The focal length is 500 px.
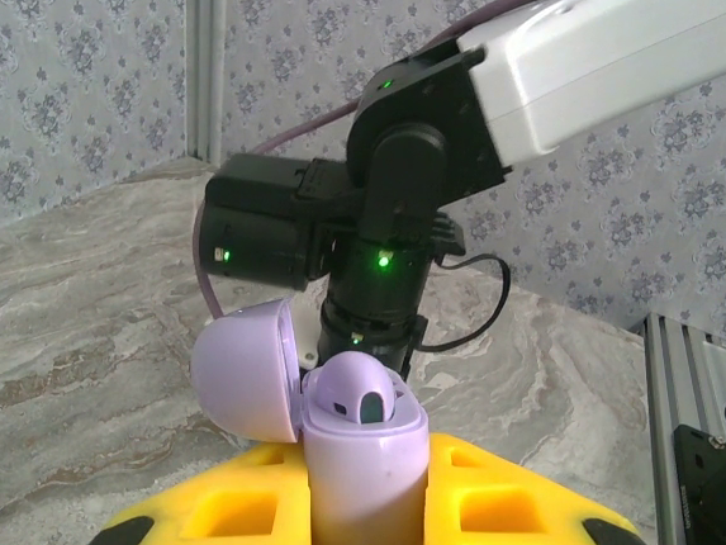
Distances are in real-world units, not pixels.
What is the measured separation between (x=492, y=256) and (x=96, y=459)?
0.551 m

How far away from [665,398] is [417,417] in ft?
1.867

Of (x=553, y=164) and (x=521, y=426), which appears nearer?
(x=521, y=426)

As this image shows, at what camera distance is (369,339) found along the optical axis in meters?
0.288

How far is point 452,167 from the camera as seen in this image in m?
0.226

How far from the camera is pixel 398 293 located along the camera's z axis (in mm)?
272

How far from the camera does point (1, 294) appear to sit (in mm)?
463

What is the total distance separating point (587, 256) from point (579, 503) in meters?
0.673

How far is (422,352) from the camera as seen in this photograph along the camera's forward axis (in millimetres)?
511

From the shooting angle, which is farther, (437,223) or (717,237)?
(717,237)

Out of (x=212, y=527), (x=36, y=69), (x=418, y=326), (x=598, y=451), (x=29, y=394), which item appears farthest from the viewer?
(x=36, y=69)

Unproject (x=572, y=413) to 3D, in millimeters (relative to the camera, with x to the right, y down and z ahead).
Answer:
(205, 139, 484)

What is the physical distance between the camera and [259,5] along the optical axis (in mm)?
702

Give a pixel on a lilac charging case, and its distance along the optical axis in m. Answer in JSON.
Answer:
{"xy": [365, 463], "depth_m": 0.068}

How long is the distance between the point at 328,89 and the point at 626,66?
56.4 centimetres

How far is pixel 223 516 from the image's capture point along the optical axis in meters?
0.065

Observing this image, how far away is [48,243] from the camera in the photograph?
54.0cm

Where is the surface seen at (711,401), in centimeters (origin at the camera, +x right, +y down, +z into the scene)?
(38.3, 14.1, 54.1)
